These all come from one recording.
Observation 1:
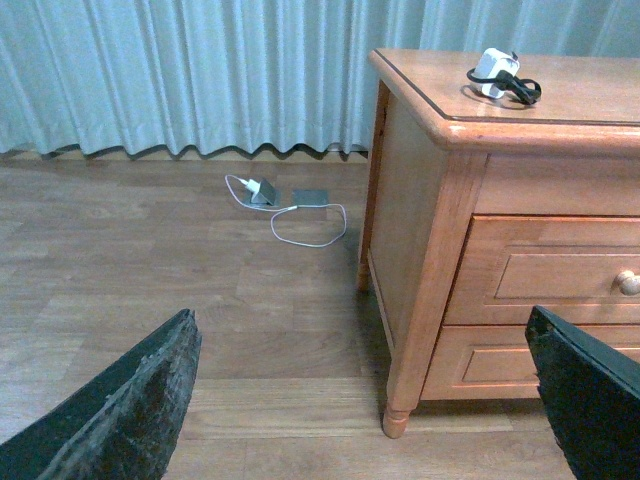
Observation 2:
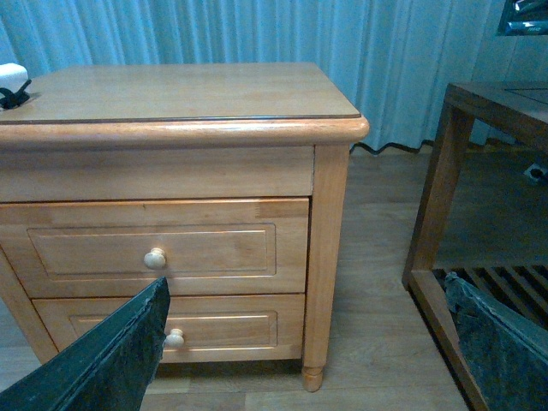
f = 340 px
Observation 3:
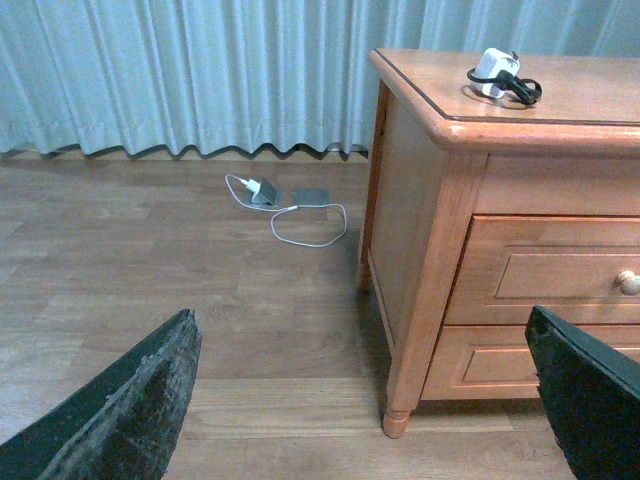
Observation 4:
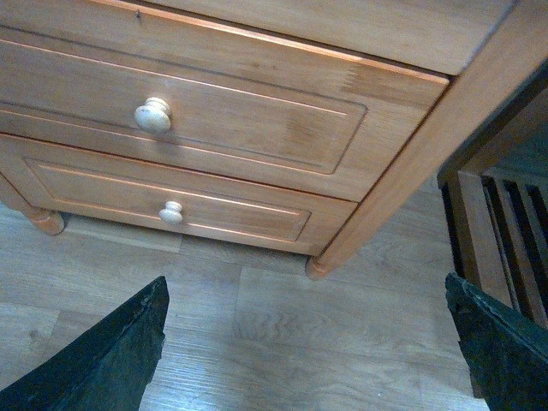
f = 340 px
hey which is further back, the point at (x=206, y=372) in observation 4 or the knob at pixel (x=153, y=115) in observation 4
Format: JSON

{"answer": "point at (x=206, y=372) in observation 4"}

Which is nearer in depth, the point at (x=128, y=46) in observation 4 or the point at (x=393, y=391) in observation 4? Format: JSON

{"answer": "point at (x=128, y=46) in observation 4"}

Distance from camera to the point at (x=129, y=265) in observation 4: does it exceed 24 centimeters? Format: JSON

{"answer": true}

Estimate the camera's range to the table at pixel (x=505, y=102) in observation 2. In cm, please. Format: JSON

{"answer_cm": 48.2}

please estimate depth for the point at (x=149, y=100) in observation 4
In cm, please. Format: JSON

{"answer_cm": 24.2}

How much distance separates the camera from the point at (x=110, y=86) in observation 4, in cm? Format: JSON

{"answer_cm": 23.8}

